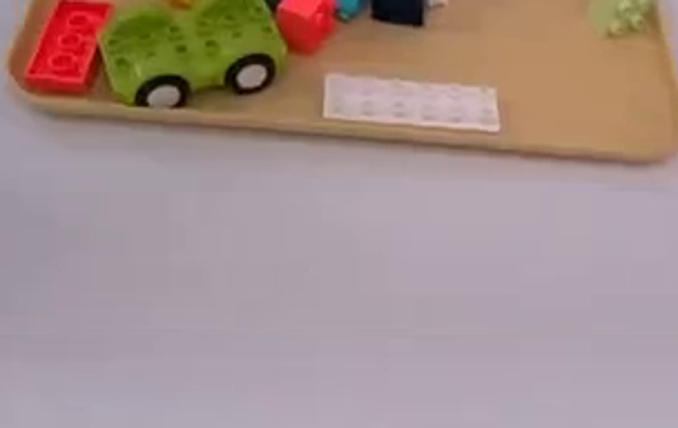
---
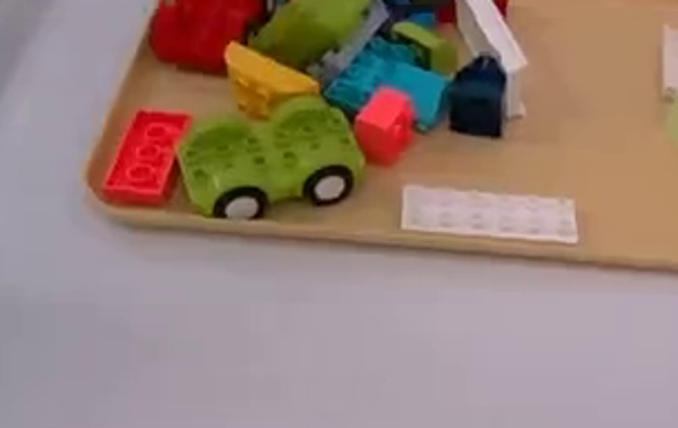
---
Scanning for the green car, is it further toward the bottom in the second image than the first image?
yes

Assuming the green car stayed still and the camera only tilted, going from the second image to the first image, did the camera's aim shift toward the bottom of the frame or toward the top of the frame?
toward the bottom of the frame

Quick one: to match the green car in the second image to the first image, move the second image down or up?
up

